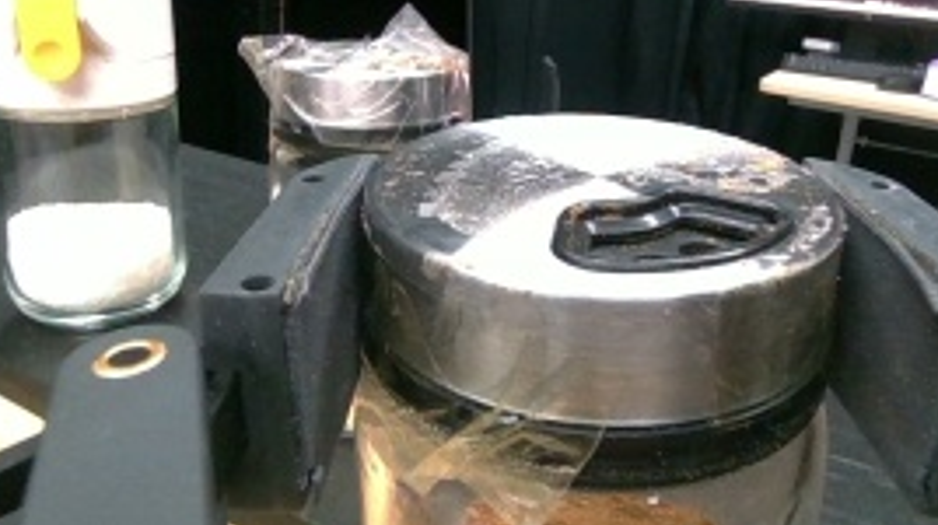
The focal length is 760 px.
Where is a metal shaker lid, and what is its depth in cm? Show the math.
Pixel: (607, 246)
Endpoints: (379, 271), (834, 271)
Size in pixels = 834 - 379 = 455 px
Actual size: about 4.5 cm
Depth = focal length * actual size / size in pixels = 760 * 4.5 / 455 = 7.5 cm
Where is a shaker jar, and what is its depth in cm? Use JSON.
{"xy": [64, 1], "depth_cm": 21.9}
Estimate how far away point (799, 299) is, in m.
0.072
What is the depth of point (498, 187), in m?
0.086
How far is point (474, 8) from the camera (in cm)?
160.3
